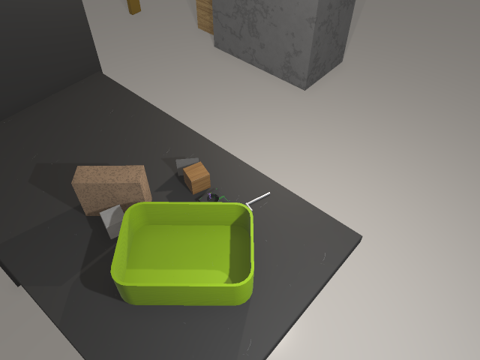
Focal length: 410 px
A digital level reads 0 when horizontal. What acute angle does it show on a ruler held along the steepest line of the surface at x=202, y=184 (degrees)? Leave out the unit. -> 90
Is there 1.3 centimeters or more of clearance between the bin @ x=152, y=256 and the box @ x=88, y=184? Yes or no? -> yes
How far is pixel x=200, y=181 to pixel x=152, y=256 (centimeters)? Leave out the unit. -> 23.3
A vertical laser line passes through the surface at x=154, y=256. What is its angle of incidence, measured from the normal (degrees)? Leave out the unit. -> 0
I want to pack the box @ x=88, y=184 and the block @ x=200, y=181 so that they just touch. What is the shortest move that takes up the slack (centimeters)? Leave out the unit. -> 10.0
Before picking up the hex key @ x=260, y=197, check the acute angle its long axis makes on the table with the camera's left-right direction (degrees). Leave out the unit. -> 32
